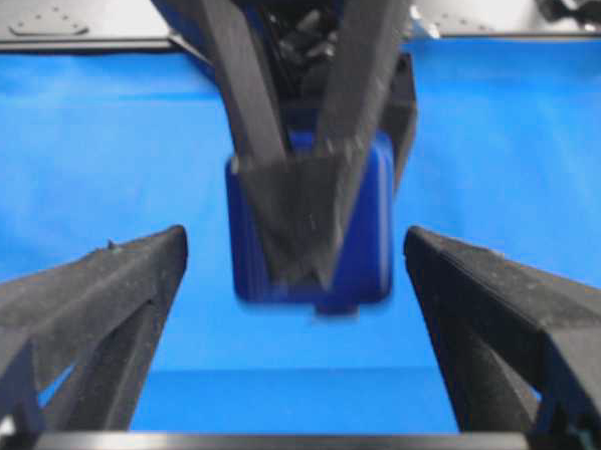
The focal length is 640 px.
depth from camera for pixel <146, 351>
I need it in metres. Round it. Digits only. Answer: 0.14
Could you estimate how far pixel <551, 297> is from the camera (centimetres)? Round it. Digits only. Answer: 11
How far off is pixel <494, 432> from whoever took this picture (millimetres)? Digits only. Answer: 121
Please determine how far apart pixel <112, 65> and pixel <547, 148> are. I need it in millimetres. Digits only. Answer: 382
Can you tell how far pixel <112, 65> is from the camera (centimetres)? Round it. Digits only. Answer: 57
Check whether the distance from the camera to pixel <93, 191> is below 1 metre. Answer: yes
